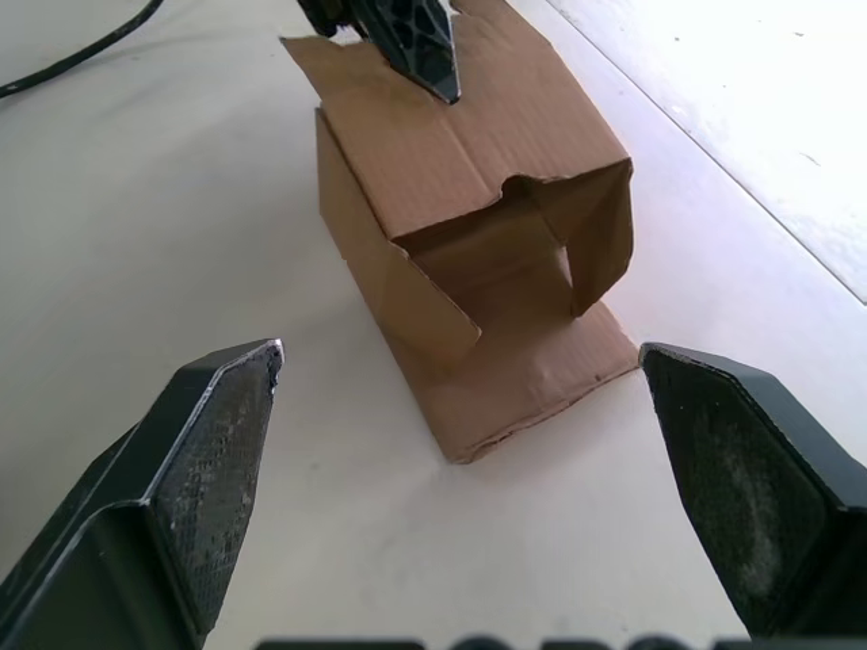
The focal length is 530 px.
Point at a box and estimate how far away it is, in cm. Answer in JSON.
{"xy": [529, 152], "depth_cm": 17.9}
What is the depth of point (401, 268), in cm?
16.6
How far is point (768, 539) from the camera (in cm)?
6.7
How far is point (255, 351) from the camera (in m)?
0.090
